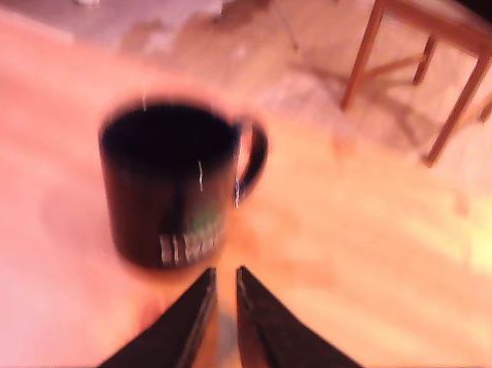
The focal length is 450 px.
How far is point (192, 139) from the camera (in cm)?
30.3
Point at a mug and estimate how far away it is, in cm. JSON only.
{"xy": [169, 152], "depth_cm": 31.2}
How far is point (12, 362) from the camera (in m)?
0.255
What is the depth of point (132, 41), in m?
2.018
